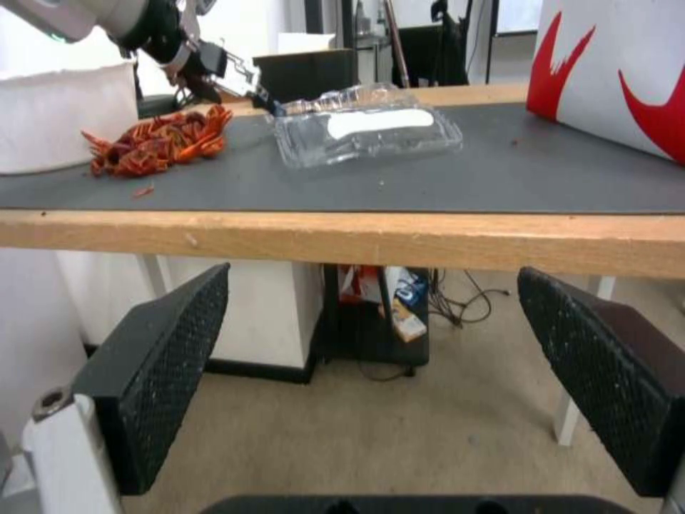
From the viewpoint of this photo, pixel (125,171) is 0.392 m away.
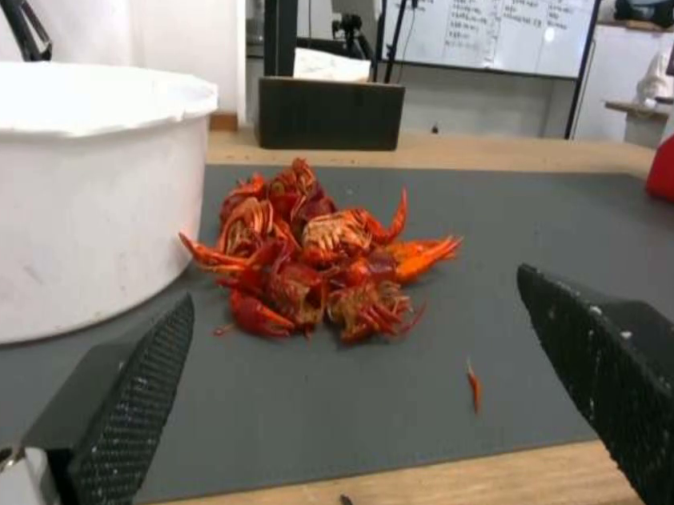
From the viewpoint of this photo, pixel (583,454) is 0.184 m away.
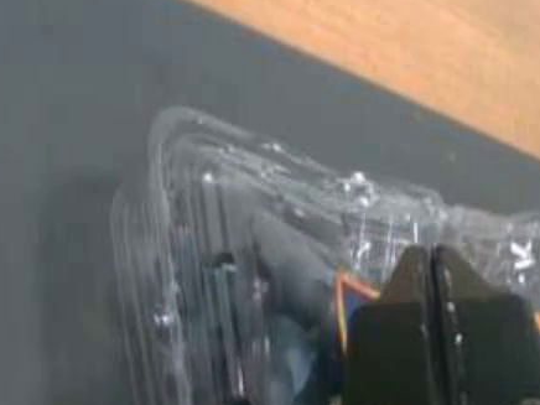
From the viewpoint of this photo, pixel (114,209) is 0.201 m away.
